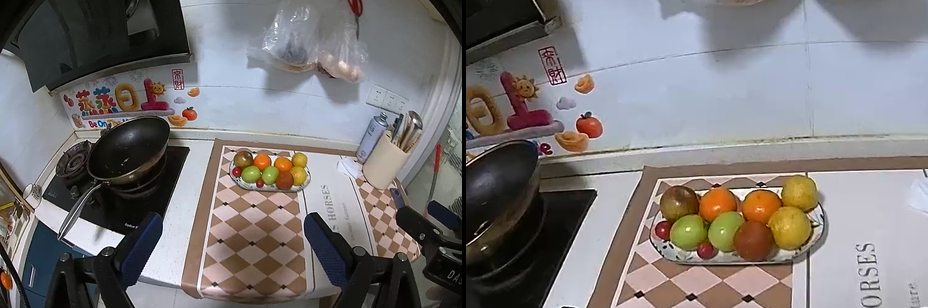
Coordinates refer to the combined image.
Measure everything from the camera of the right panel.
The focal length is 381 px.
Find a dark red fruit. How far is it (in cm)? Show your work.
Location: (753, 240)
Edge pixels: (733, 241), (774, 241)
Size in pixels = 774 - 733 = 41 px
True size ~ 5.5 cm
Distance = focal length * true size / size in pixels = 381 * 5.5 / 41 = 51.1 cm
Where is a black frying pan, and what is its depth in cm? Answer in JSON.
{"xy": [480, 206], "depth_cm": 66.1}
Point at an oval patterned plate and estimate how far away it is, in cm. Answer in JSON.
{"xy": [816, 237], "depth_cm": 55.0}
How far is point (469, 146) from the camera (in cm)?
79.2
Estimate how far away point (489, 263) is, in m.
0.538
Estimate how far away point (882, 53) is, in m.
0.562
